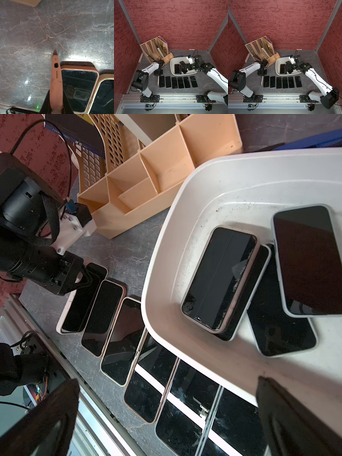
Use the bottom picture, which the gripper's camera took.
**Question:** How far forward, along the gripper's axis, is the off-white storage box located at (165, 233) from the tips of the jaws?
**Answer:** Estimated 0.249 m.

